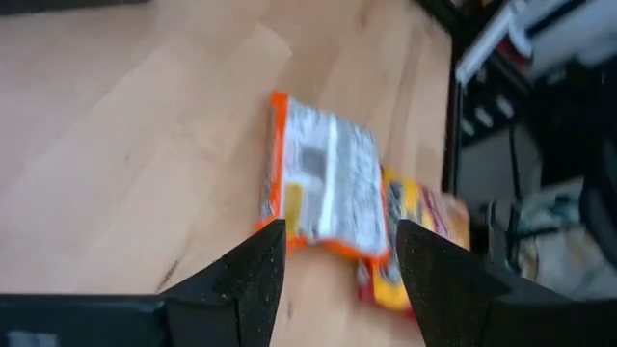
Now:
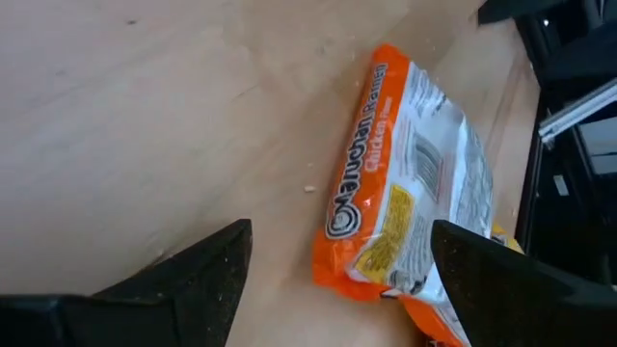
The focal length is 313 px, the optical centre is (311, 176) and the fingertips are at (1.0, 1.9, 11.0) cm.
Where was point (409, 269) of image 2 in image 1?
[308, 224]
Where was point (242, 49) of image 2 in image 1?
[184, 140]
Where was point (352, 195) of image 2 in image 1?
[268, 196]
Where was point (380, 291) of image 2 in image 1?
[303, 243]
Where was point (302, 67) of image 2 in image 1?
[222, 133]
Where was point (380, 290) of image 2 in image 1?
[302, 243]
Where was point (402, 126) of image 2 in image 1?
[289, 145]
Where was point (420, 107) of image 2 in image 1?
[302, 126]
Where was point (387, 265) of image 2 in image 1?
[293, 226]
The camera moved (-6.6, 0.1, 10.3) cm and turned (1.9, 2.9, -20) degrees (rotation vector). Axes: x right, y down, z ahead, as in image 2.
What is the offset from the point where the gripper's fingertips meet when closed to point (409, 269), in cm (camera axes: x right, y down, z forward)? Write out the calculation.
In image 1: (308, 224)
Lens distortion: small
With the camera's turn undone = (308, 224) rotated by (-1.9, -2.9, 20) degrees = (274, 228)
Parallax in x = 274 − 409 = -135 px
Pixels from centre = 274 − 311 = -37 px
Depth = (focal length × move right − pixels from centre × move ahead) / parallax = (313 × (-6.6) − (-37) × 10.3) / (-135) = (-2065.8 − (-381.1)) / (-135) = -1684.7 / (-135) = 12.5 cm
Right of the camera = (x − centre x) × depth / focal length = (409 − 311) × 12.5 / 313 = 3.9 cm
Down from the camera = (y − centre y) × depth / focal length = (269 − 176) × 12.5 / 313 = 3.7 cm
Offset = (right, down, depth) − fingertips = (3.9, 3.7, 12.5) − (1.0, 1.9, 11.0) = (2.9, 1.8, 1.5) cm
Between the fingers? no
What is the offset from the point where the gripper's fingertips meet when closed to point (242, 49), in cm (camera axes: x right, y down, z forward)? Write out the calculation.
In image 1: (184, 140)
Lens distortion: small
With the camera's turn undone = (184, 140) rotated by (-1.9, -2.9, 20) degrees = (185, 105)
Parallax in x = 185 − 242 = -57 px
Pixels from centre = 185 − 311 = -126 px
Depth = (focal length × move right − pixels from centre × move ahead) / parallax = (313 × (-6.6) − (-126) × 10.3) / (-57) = (-2065.8 − (-1297.8)) / (-57) = -768 / (-57) = 13.5 cm
Right of the camera = (x − centre x) × depth / focal length = (242 − 311) × 13.5 / 313 = -3.0 cm
Down from the camera = (y − centre y) × depth / focal length = (49 − 176) × 13.5 / 313 = -5.5 cm
Offset = (right, down, depth) − fingertips = (-3.0, -5.5, 13.5) − (1.0, 1.9, 11.0) = (-4.0, -7.4, 2.5) cm
Between the fingers? no
